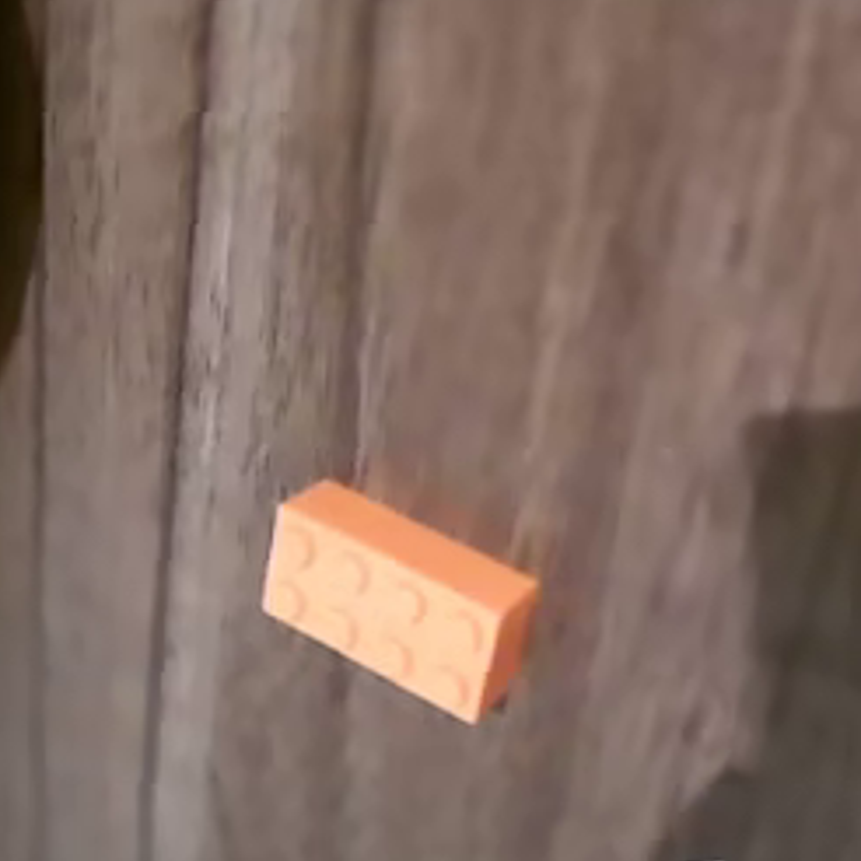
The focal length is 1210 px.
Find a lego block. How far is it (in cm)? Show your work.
Position in the image: (365, 582)
Edges: (274, 536), (521, 660)
Size in pixels = √((521 - 274)² + (660 - 536)²) = 276 px
Physical size ≈ 3.7 cm
Distance = focal length · physical size / size in pixels = 1210 · 3.7 / 276 = 16.2 cm
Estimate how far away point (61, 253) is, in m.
0.183
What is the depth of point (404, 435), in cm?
16.1
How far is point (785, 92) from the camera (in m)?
0.124
